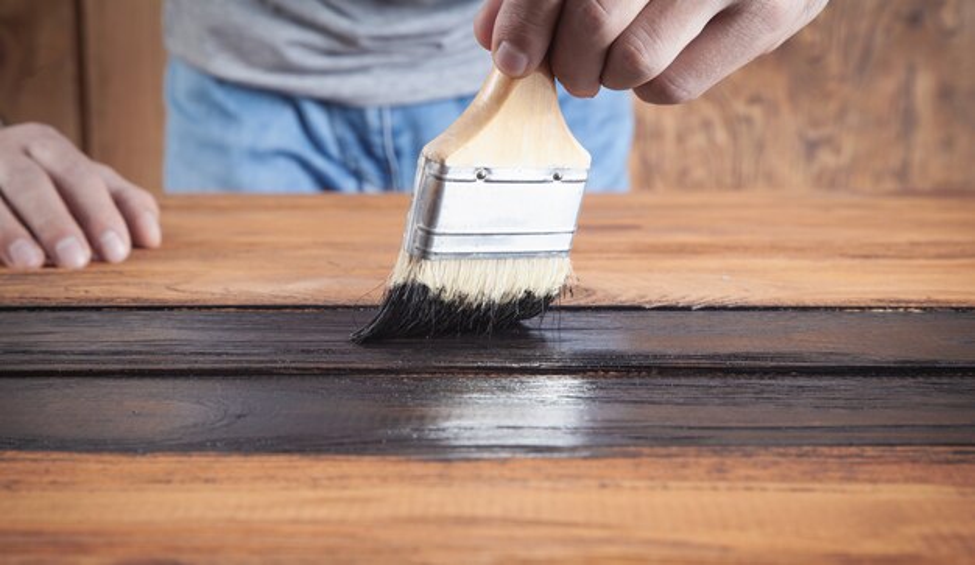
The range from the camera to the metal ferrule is 719 mm.
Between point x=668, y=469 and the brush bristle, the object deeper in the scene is the brush bristle.
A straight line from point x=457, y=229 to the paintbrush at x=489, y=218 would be 16 mm long.
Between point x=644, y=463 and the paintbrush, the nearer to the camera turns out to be point x=644, y=463.
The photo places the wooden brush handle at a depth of 721 mm.
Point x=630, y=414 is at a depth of 633 mm.
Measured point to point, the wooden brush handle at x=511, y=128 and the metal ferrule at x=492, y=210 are 36 mm apart.
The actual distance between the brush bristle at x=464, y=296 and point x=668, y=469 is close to 169 mm.
